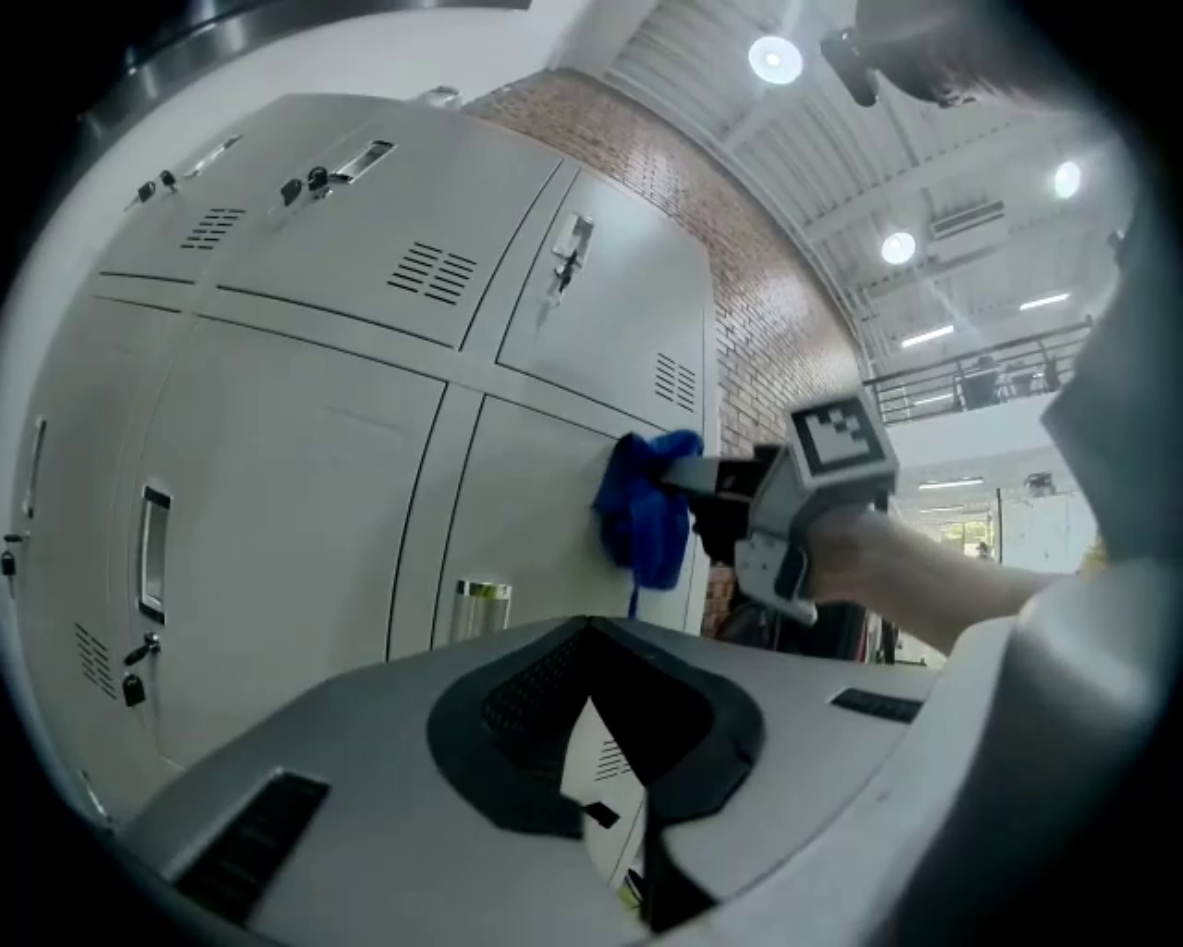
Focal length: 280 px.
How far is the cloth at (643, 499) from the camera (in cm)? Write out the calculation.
True size ≈ 12.5 cm
Edges: (632, 579), (653, 436)
Apparent size = √((653 - 632)² + (579 - 436)²) = 145 px
Distance = focal length · true size / apparent size = 280 · 12.5 / 145 = 24.1 cm
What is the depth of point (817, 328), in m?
2.141
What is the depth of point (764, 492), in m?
0.169
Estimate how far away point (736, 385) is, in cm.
113.1
